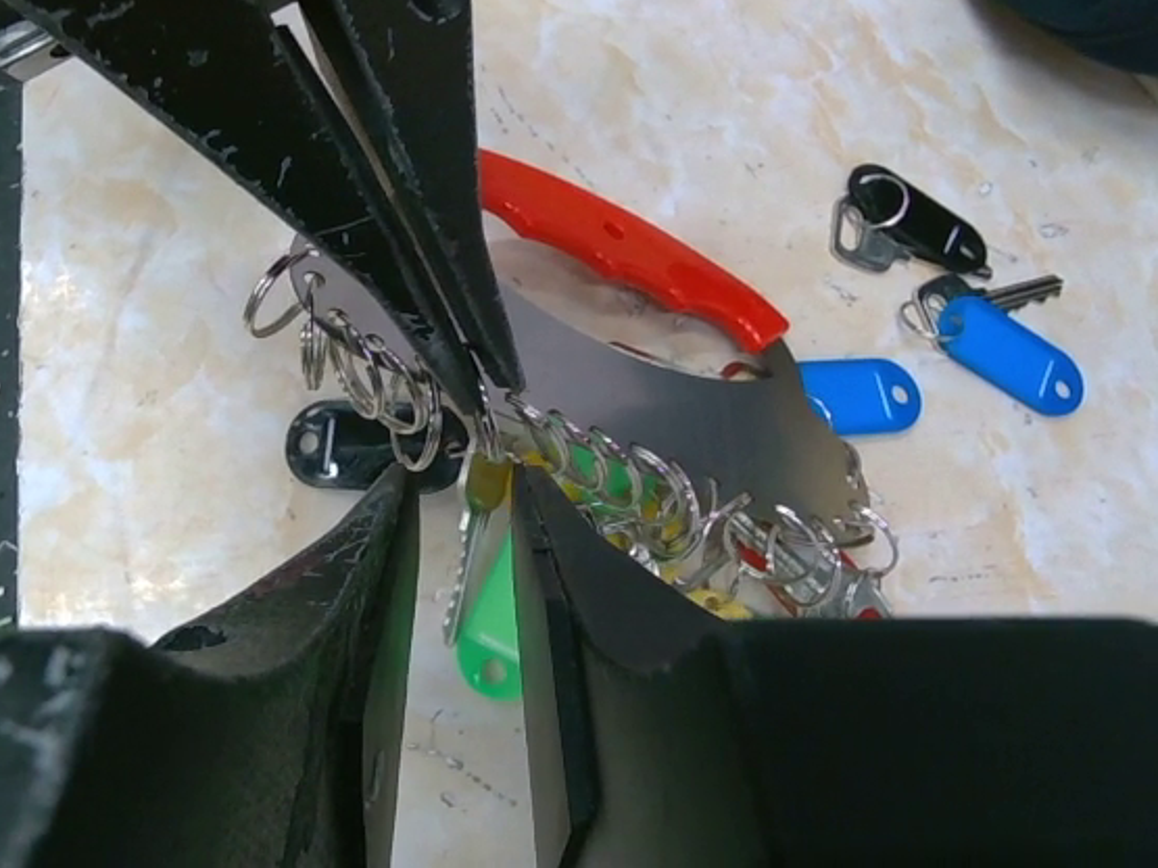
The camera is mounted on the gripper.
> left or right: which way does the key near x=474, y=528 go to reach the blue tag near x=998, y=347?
right
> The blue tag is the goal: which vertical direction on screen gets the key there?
up
